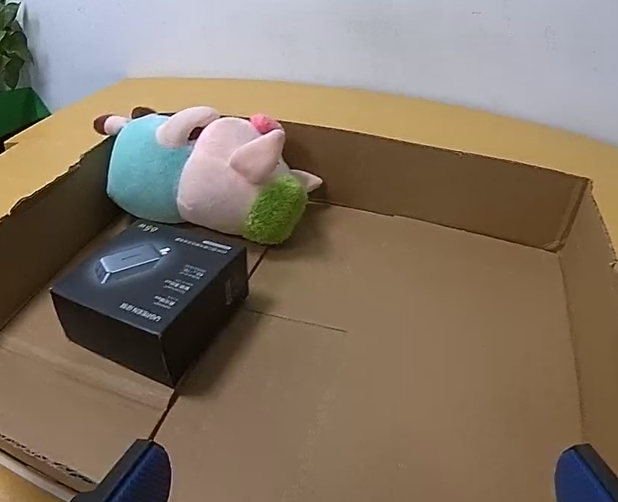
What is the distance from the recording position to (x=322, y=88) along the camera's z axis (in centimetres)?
88.7

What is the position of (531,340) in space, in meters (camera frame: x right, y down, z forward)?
(0.163, 0.064, 0.308)

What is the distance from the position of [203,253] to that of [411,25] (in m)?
0.70

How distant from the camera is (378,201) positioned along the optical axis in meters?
0.44

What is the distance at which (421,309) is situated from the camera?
0.34 m

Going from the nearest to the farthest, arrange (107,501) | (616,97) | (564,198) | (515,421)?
(107,501)
(515,421)
(564,198)
(616,97)

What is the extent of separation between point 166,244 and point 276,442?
155 millimetres

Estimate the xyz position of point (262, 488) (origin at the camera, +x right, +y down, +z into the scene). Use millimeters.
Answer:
(-27, 122, 218)

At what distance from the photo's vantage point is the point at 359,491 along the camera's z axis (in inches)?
8.50

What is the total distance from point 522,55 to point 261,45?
516 millimetres

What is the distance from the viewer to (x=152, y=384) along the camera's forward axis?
0.887 ft

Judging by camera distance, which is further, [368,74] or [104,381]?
[368,74]

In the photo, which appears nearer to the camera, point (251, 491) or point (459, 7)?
point (251, 491)

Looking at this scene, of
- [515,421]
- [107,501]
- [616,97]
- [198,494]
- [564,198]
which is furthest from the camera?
[616,97]

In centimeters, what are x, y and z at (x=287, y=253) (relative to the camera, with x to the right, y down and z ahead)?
(-1.8, 0.2, 39.1)

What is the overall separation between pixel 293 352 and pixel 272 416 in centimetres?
5.3

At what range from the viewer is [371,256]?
15.35 inches

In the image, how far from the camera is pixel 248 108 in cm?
75.7

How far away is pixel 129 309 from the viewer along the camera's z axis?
25.8 centimetres

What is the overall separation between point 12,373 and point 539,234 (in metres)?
0.46

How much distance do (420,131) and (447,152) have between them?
32.2 cm

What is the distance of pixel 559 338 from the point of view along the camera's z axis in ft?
1.02

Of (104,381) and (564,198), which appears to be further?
(564,198)
